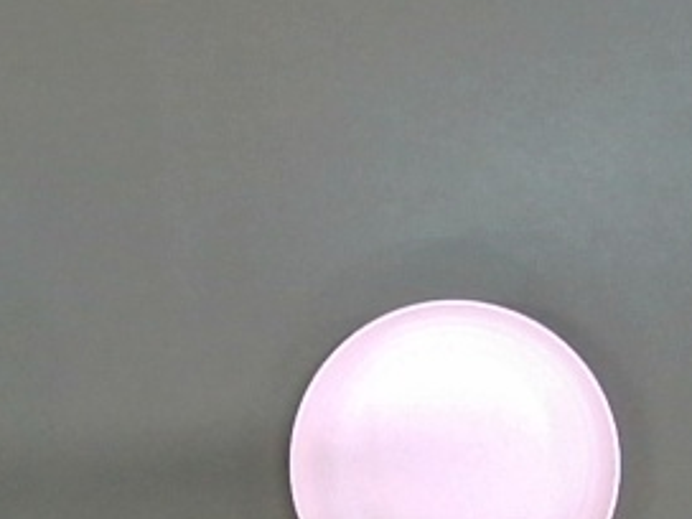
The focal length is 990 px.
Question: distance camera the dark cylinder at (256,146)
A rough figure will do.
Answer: Dark cylinder not visible.

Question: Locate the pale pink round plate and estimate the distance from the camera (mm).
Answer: (456,464), 597 mm

